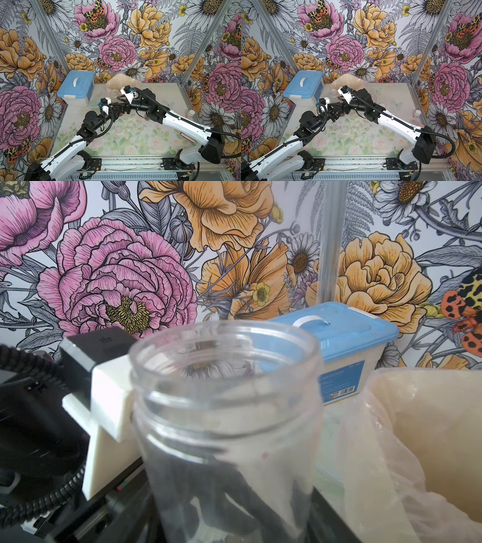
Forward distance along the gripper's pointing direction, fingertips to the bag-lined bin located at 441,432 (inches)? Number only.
5.1
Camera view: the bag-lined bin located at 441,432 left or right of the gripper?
right
